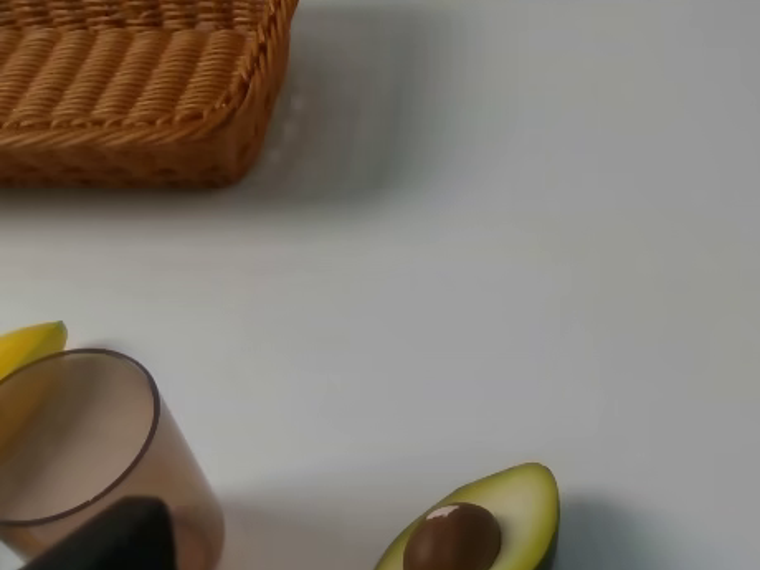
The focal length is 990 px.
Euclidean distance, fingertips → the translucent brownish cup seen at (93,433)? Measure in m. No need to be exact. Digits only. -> 0.30
